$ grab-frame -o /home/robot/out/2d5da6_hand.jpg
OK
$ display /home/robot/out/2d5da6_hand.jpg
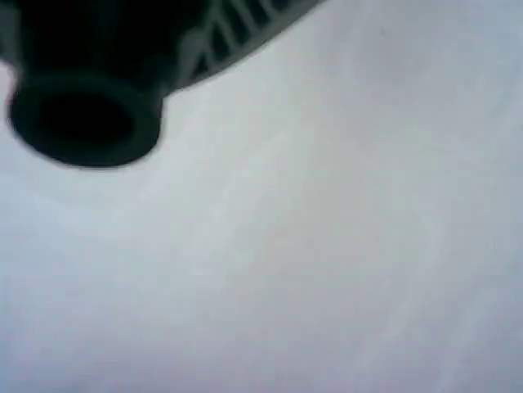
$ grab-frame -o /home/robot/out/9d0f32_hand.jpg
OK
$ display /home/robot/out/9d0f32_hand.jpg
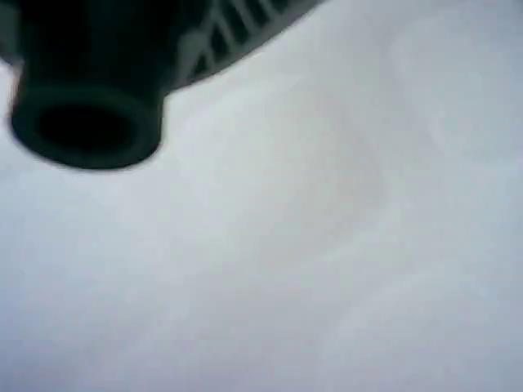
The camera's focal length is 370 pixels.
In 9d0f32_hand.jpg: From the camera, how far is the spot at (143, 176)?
It's roughly 8.8 inches from the lens.
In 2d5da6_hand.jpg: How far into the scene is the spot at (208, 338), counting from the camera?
Depth: 9.5 inches.
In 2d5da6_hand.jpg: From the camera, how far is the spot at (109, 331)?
About 9.4 inches from the camera.
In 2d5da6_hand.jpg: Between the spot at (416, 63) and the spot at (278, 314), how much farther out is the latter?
Looks like 1.5 inches.
